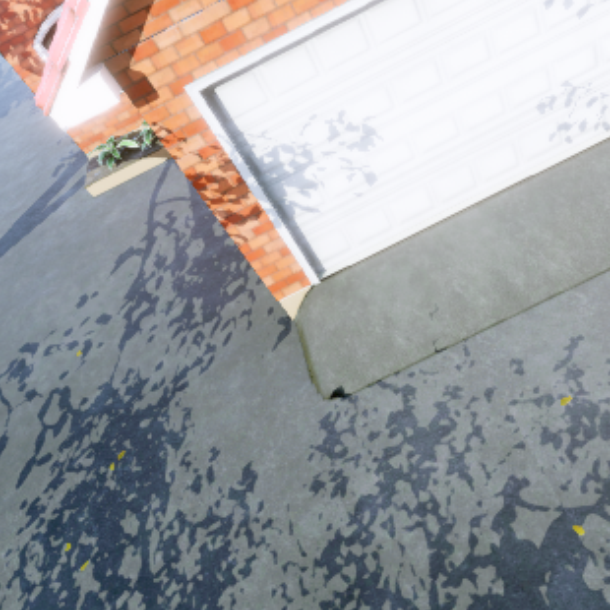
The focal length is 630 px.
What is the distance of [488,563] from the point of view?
465cm

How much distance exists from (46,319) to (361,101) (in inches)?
234

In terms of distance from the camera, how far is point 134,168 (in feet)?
36.1

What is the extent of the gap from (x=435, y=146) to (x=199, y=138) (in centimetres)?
230

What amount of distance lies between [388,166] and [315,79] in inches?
47.4

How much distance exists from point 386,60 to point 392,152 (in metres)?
0.95

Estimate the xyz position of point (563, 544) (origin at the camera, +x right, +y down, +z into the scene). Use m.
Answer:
(1.85, 1.68, 4.49)

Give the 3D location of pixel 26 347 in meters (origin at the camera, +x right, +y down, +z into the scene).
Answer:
(-3.78, 0.53, 9.09)

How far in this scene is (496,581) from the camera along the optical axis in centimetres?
455

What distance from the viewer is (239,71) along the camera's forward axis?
5.22 meters

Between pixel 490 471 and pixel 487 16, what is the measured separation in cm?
387

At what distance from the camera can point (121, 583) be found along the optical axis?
19.6 ft

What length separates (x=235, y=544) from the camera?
5703mm

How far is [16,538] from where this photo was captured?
6.90m

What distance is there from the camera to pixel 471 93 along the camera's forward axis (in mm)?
5737

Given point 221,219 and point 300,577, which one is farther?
point 221,219

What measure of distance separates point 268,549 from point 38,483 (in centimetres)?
311

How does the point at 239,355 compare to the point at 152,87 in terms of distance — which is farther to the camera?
the point at 239,355

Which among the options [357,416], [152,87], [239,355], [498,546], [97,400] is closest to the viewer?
[498,546]

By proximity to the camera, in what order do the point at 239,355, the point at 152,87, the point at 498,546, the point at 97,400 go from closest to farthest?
the point at 498,546 → the point at 152,87 → the point at 239,355 → the point at 97,400

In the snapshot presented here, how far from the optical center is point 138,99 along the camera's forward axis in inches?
202

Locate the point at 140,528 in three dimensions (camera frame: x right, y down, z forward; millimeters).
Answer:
(-1508, 2059, 6269)

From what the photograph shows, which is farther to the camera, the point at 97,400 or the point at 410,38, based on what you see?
the point at 97,400
